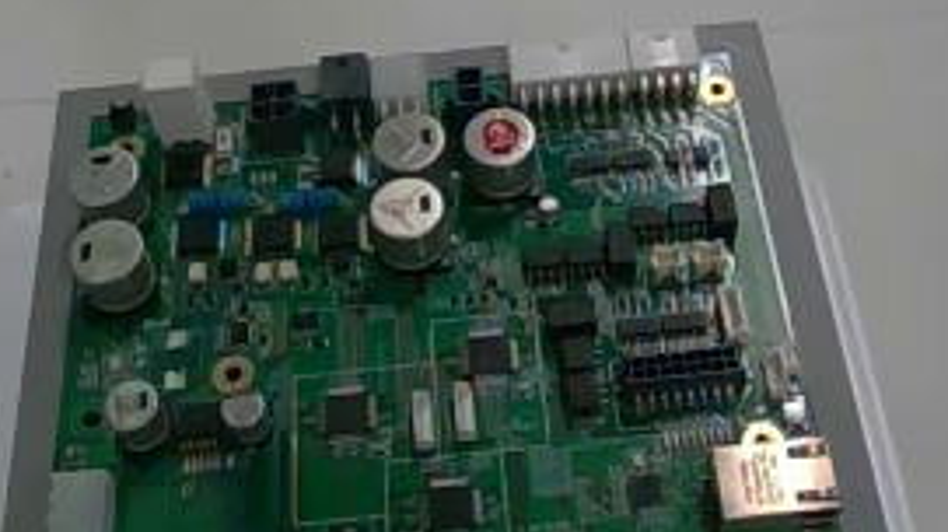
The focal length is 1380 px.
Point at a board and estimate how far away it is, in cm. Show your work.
Location: (620, 365)
Endpoints: (65, 362), (786, 298)
Span in pixels = √((786 - 65)² + (362 - 298)²) = 724 px
True span ≈ 17.1 cm
Distance = focal length × true span / span in pixels = 1380 × 17.1 / 724 = 32.6 cm
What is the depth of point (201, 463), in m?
0.309
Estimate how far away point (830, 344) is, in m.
0.315
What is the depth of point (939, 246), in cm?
49.8
